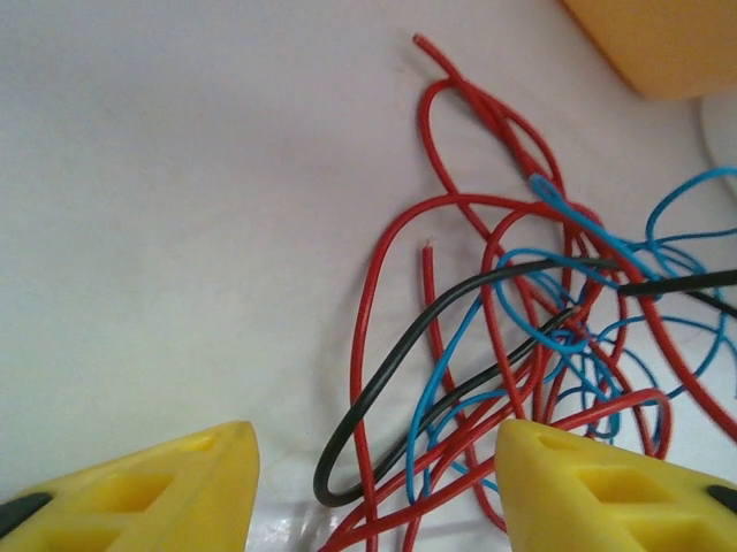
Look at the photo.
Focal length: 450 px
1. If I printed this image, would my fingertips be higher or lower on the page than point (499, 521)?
higher
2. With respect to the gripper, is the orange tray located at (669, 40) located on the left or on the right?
right
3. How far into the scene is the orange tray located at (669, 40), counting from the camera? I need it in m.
0.168
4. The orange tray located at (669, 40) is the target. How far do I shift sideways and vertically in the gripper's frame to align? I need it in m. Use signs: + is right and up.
[0.110, 0.079]
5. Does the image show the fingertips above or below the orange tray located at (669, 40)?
below
